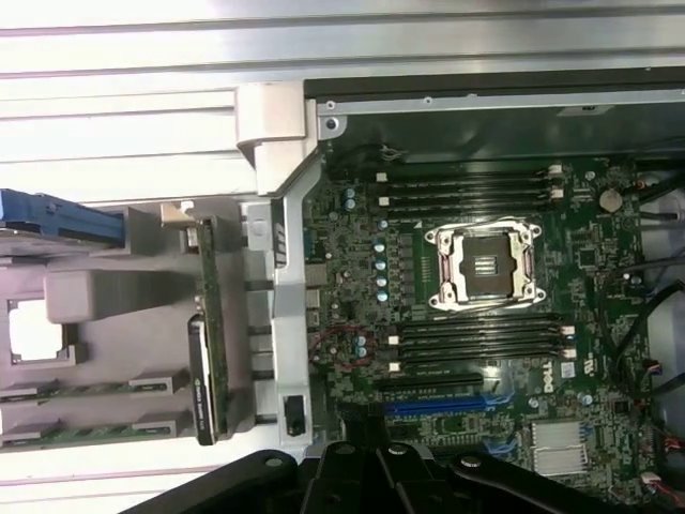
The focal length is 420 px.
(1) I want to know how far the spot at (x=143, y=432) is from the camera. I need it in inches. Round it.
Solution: 14
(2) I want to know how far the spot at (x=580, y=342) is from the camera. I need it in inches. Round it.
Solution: 14
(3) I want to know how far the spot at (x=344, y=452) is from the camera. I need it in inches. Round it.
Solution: 4
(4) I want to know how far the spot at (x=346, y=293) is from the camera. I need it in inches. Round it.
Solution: 14
